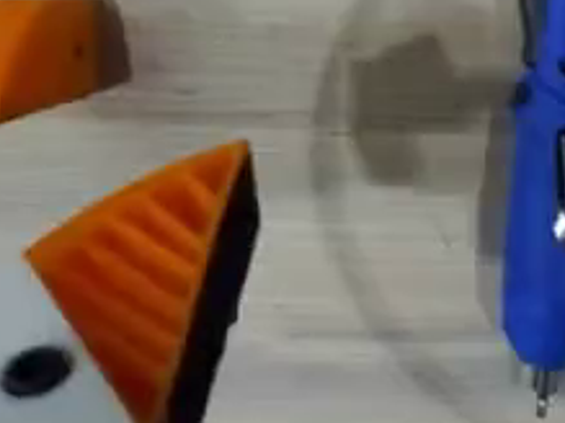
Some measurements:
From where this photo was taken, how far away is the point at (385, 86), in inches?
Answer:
approx. 14.9 in
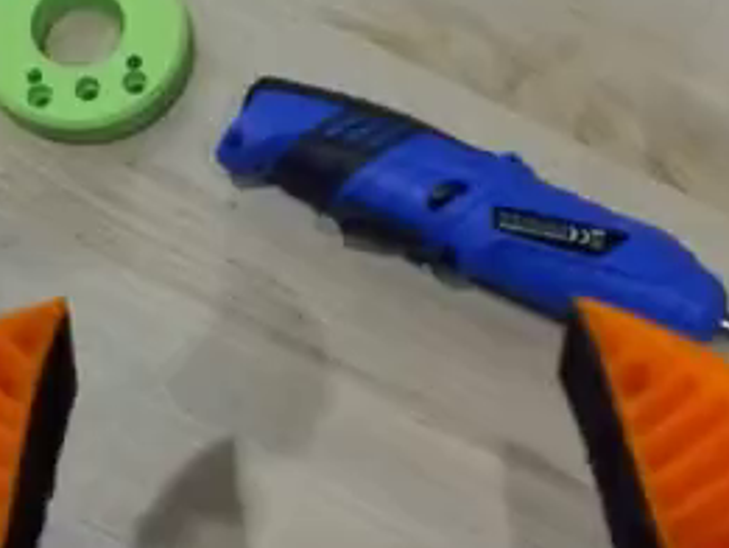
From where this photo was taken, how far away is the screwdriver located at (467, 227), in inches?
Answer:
approx. 15.3 in
